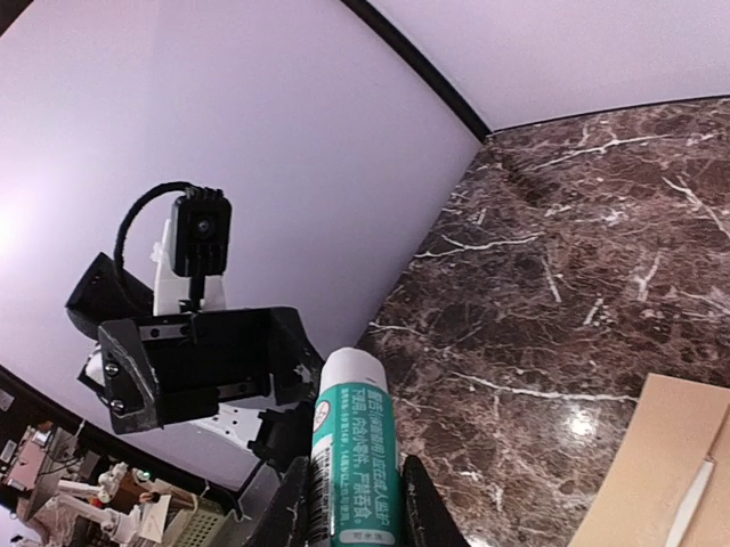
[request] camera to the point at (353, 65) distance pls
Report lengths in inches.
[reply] Around 29.0 inches
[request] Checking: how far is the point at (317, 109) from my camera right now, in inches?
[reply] Around 28.1 inches
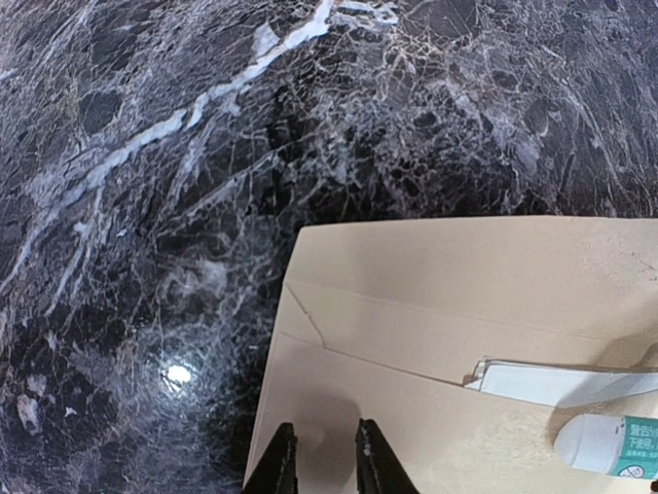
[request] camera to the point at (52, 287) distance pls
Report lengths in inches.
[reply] Around 3.6 inches
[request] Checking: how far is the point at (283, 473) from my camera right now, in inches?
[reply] Around 2.7 inches
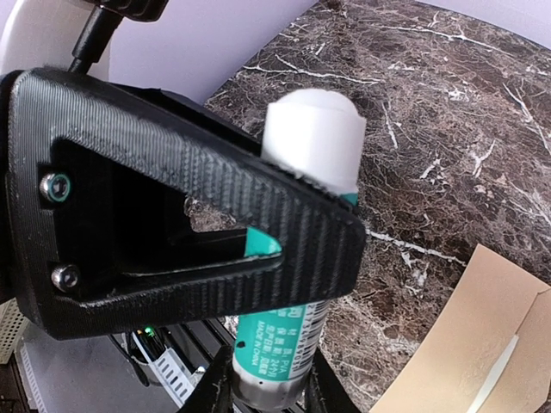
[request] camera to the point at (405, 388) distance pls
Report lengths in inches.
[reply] Around 9.5 inches
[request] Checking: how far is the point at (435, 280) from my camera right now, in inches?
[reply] Around 11.0 inches
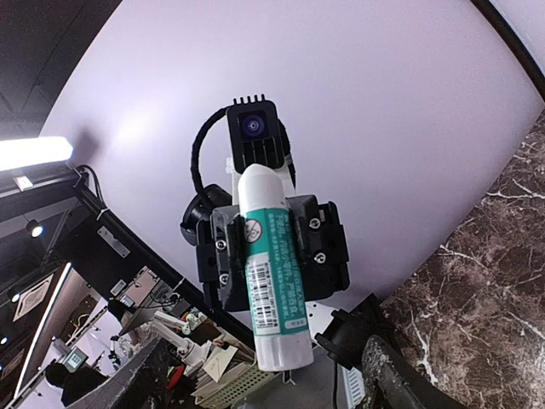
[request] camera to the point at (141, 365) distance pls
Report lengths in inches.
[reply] Around 2.8 inches
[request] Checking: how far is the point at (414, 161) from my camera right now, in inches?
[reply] Around 22.2 inches
